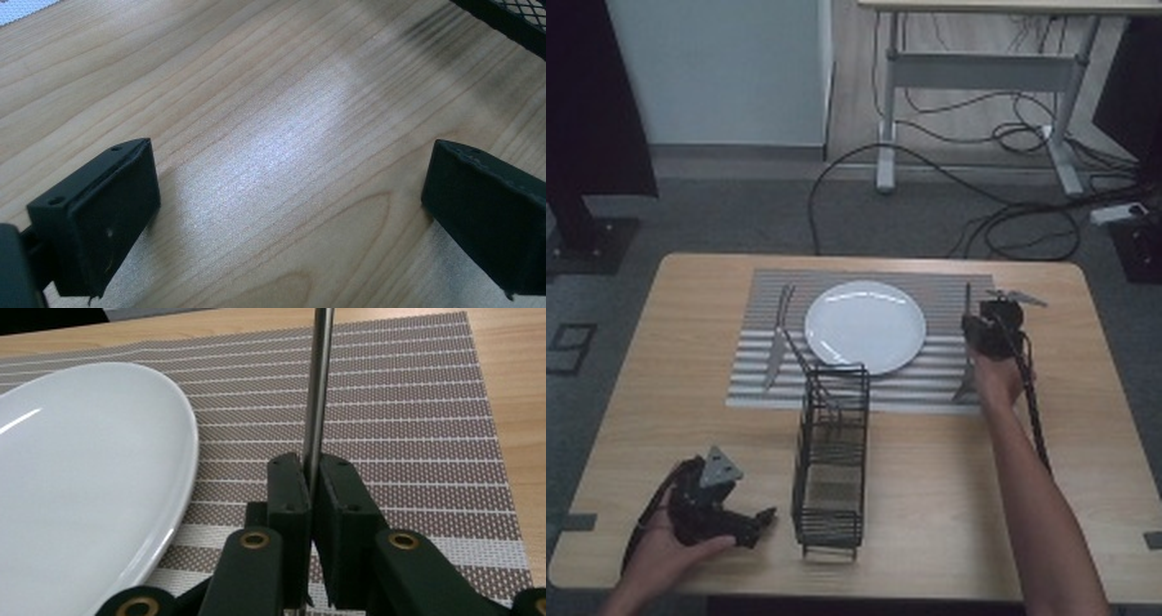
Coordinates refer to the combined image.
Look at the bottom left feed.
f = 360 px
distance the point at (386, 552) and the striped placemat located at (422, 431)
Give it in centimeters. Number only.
12.3
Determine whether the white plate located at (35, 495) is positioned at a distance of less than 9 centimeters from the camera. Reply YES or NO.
NO.
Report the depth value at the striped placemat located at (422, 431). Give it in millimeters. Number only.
173
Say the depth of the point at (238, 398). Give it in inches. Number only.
8.6
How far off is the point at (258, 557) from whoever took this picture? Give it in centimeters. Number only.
6.5
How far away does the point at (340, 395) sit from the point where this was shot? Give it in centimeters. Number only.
19.9
